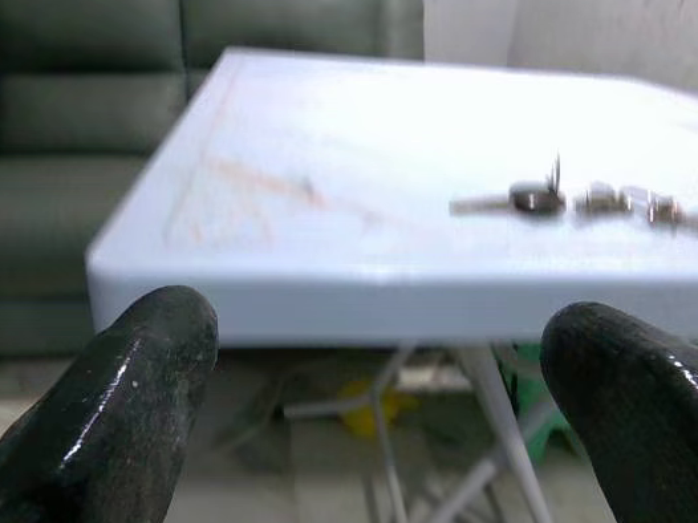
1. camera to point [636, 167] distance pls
Its depth is about 47.1 cm.
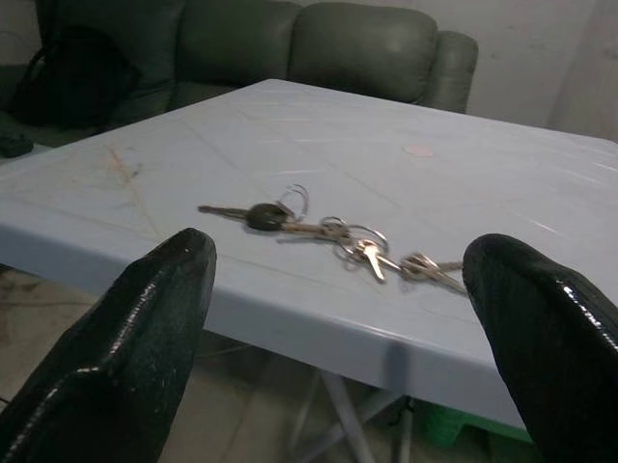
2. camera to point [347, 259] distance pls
Its depth is about 26.9 cm.
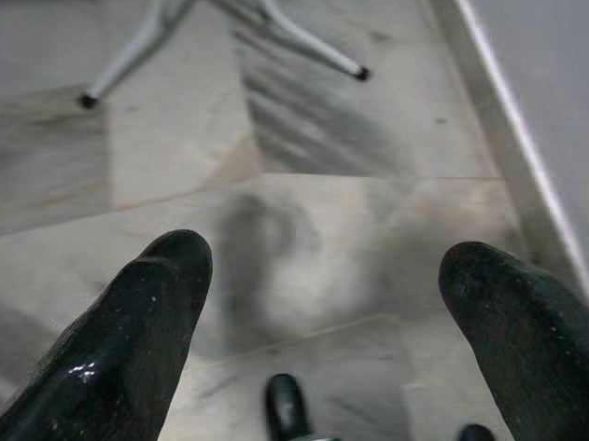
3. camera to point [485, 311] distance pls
Its depth is about 8.1 cm.
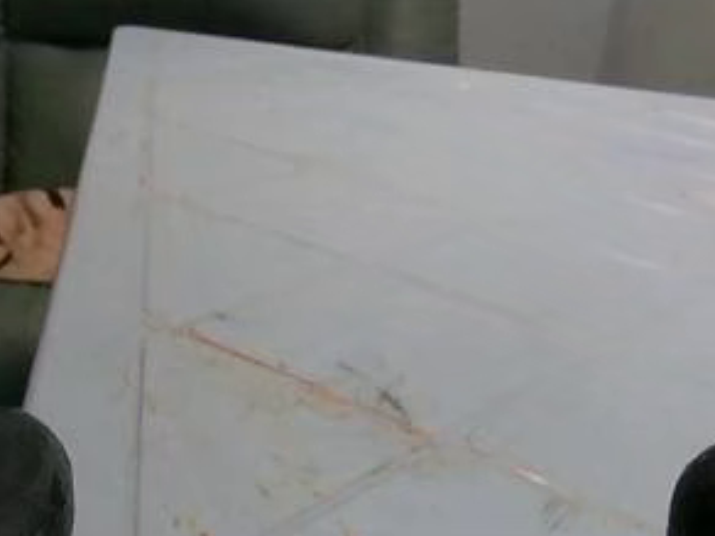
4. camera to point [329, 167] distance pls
Its depth is about 58.8 cm.
